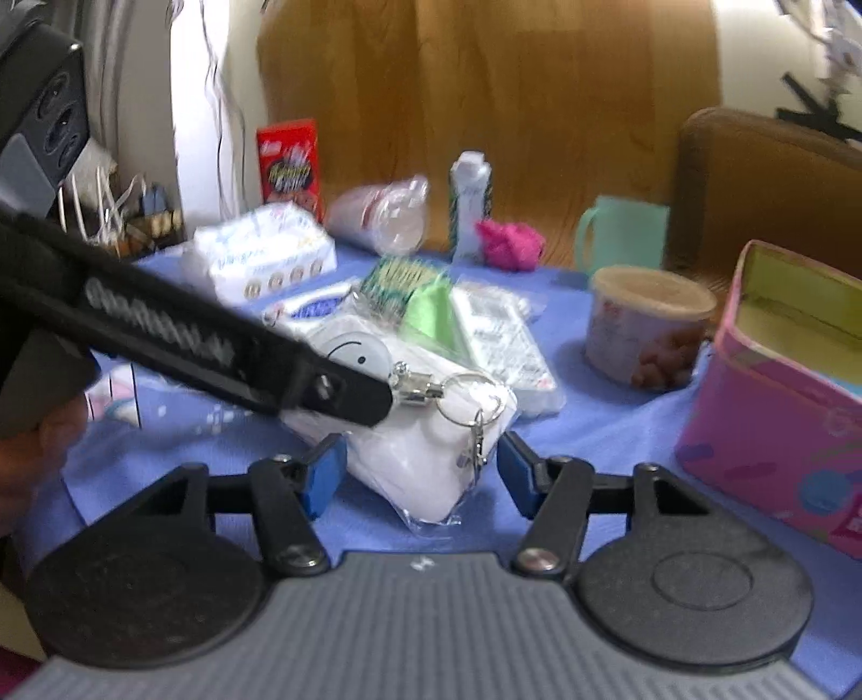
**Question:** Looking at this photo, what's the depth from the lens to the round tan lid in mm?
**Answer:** 211 millimetres

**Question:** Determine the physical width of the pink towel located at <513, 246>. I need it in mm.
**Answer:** 70 millimetres

